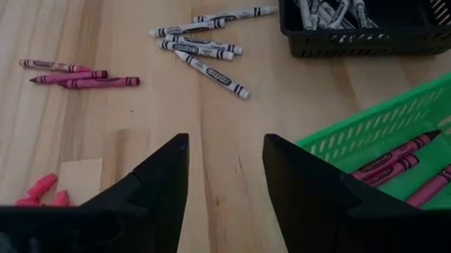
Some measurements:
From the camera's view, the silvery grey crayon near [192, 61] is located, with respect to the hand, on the left.
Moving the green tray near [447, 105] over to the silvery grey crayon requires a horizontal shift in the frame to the left.
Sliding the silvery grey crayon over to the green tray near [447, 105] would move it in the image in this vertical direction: down.
